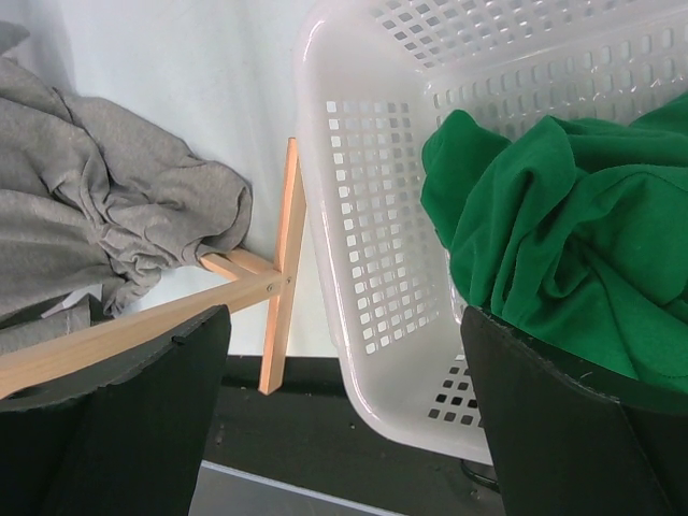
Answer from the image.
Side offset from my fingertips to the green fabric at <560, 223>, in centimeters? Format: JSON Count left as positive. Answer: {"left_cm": -8.0}
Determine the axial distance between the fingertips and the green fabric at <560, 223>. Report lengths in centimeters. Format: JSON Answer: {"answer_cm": 2.8}
